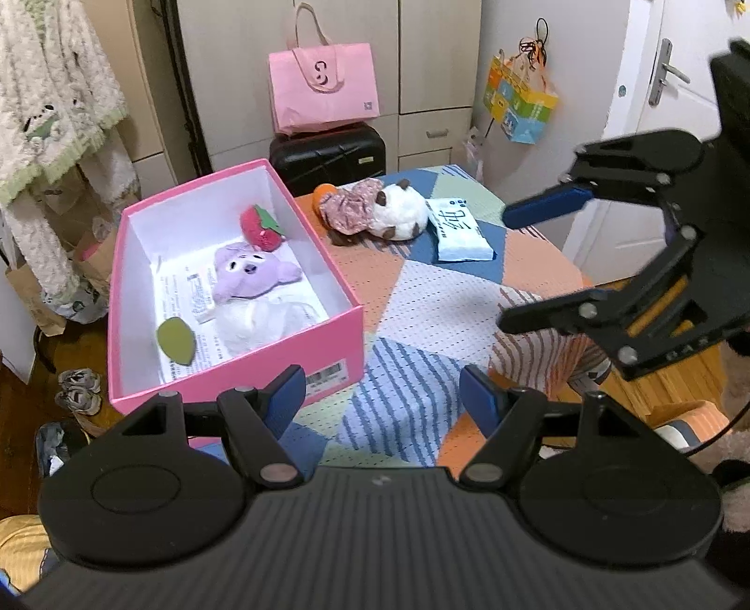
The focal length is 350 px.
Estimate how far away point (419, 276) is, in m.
0.415
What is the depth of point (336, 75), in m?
0.885
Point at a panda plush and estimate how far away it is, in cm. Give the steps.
Location: (399, 216)
Edges: (392, 241), (409, 184)
Size in the image = √((409 − 392)² + (241 − 184)²) = 59 px
True size ≈ 7.5 cm
Depth = focal length × true size ÷ size in the image = 350 × 7.5 ÷ 59 = 44.5 cm
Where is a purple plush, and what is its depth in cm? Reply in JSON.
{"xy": [248, 277], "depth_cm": 36.2}
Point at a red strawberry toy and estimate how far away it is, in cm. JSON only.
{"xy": [260, 228], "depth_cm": 41.3}
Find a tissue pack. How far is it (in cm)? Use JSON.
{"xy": [462, 230], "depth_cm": 43.8}
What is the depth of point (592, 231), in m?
0.993
